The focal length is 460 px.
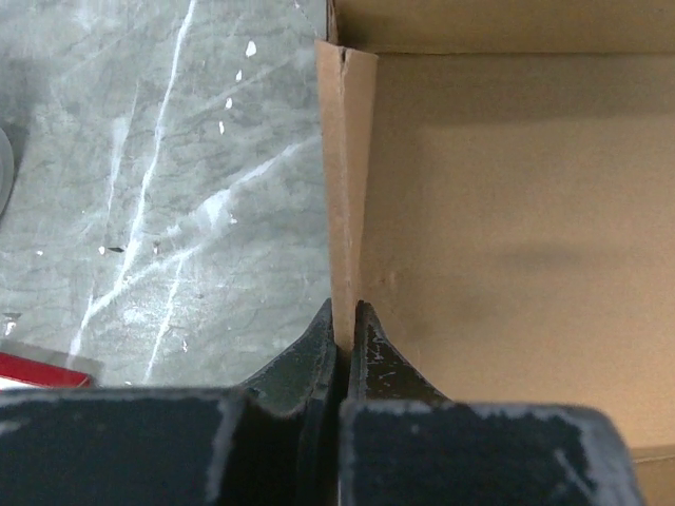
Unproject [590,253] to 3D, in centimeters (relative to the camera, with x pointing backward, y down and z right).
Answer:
(-17.0, 0.0, 9.9)

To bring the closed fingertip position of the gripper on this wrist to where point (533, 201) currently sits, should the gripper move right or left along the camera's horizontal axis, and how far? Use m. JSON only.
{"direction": "right", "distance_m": 0.067}

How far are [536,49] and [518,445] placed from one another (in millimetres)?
151

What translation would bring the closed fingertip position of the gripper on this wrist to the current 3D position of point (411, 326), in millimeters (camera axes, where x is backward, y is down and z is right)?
(-24, 10, 23)

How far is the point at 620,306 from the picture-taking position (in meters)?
0.18

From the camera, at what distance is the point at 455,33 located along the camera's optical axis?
0.14 metres

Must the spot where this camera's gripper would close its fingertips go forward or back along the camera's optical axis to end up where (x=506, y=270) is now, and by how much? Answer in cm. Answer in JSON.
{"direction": "forward", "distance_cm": 2.1}

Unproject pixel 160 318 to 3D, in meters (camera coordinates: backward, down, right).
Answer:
(-0.191, 0.027, -0.072)

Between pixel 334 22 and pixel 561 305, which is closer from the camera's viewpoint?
pixel 334 22

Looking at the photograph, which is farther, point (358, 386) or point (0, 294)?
point (0, 294)

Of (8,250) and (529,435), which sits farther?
(8,250)

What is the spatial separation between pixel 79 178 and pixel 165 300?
0.182 feet

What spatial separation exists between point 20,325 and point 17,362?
1.5 centimetres

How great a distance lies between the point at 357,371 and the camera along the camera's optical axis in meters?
0.09

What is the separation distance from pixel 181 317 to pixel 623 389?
0.636 feet

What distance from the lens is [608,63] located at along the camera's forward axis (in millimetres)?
150

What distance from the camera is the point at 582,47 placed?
14.6cm

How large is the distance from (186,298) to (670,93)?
200mm

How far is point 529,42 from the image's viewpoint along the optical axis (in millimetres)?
143

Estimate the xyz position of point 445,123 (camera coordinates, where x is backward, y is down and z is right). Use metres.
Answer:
(-0.152, -0.044, 0.037)

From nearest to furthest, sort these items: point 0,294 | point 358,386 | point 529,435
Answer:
1. point 529,435
2. point 358,386
3. point 0,294

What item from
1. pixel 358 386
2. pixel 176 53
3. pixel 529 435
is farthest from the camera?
pixel 176 53

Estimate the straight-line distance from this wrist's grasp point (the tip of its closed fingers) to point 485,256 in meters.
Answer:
0.06

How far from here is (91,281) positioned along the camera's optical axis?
186mm

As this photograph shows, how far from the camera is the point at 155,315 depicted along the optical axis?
0.626ft

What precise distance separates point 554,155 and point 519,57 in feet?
0.12

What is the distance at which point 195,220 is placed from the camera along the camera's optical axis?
18.1cm
